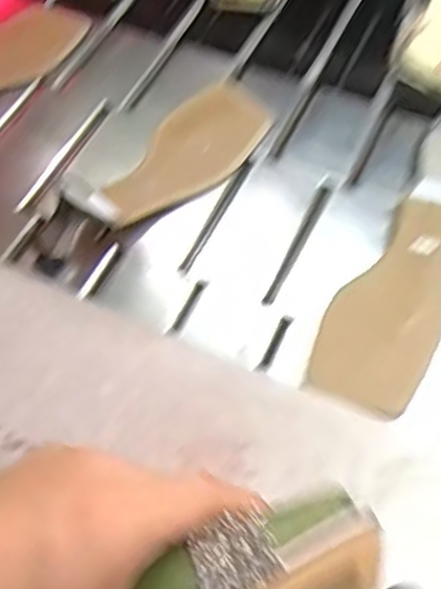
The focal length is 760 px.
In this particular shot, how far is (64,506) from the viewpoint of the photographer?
26.9 cm

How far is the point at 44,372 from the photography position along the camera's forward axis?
0.42 meters

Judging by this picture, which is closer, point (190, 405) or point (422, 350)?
point (190, 405)

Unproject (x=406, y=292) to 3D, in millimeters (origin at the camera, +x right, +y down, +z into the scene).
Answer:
(126, -1, 538)

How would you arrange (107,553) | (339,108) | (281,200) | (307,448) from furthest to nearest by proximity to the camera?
(339,108) → (281,200) → (307,448) → (107,553)

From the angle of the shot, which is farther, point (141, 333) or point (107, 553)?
point (141, 333)

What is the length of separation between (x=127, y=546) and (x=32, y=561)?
0.110 feet

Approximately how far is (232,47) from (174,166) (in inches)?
6.20

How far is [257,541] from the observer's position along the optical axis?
0.964ft

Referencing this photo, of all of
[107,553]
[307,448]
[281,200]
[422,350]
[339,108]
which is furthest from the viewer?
[339,108]

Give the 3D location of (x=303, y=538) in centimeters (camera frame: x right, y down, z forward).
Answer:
(3.1, 9.2, 29.5)

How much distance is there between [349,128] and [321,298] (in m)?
0.17

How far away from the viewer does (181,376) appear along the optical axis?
0.43 m

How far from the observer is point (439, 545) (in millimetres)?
395

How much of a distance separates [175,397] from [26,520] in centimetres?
16.3

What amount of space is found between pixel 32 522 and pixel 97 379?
6.41 inches

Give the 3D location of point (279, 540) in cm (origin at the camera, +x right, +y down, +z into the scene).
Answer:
(2.2, 9.4, 29.8)

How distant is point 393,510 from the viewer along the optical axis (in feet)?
1.31

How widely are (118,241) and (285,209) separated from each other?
0.416 feet

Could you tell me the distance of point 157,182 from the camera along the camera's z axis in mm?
568

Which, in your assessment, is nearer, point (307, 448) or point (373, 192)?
point (307, 448)

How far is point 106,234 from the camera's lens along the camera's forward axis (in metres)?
0.55

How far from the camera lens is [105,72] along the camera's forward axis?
64.6 cm
